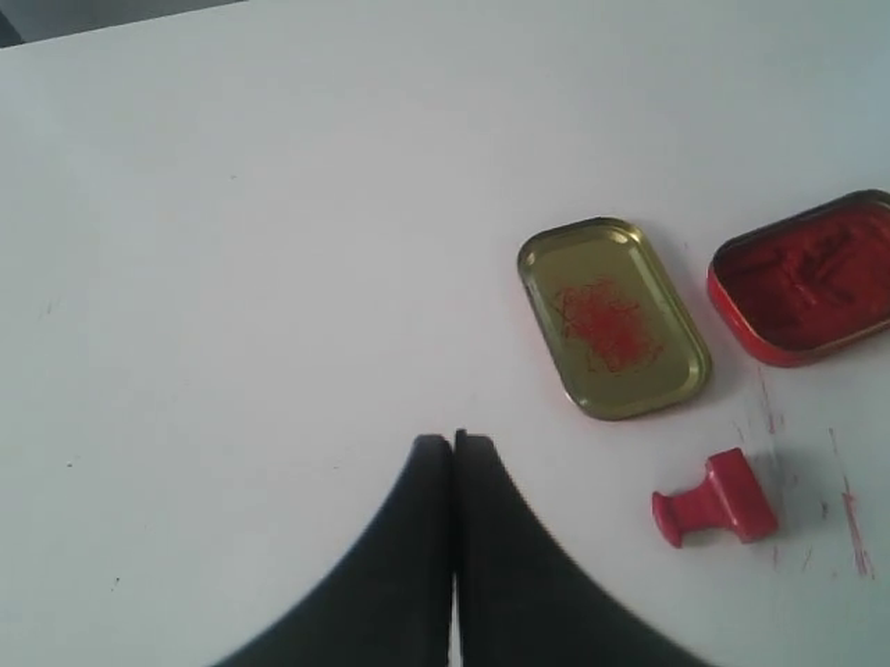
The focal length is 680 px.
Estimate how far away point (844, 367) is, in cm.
39.1
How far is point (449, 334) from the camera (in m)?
0.427
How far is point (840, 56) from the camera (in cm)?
52.3
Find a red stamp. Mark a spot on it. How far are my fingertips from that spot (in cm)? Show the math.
Where the fingertips would meet: pixel (452, 484), depth ~ 12.0 cm
Red stamp: pixel (716, 500), depth ~ 34.5 cm
Forward = object depth - fingertip depth = 34.5 - 12.0 = 22.5 cm
Right of the fingertips ~ 13.5 cm
Down from the fingertips ~ 6.7 cm
Total distance = sqrt(forward**2 + right**2 + down**2) = sqrt(22.5**2 + 13.5**2 + 6.7**2) = 27.1 cm
